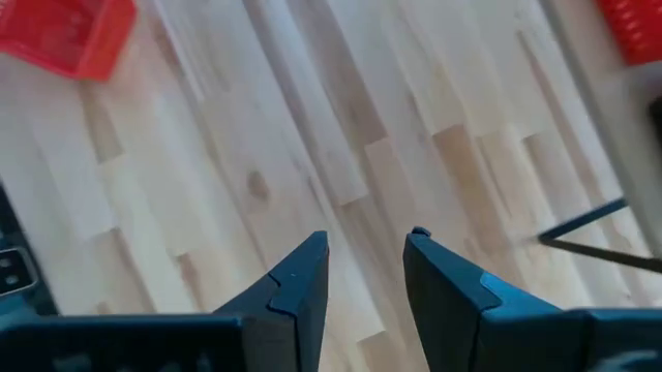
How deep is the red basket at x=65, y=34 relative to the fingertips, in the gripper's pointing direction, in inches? 11.7 in.
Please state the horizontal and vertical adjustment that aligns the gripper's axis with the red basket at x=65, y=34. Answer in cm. 30.4 cm to the left, then 8.4 cm up.
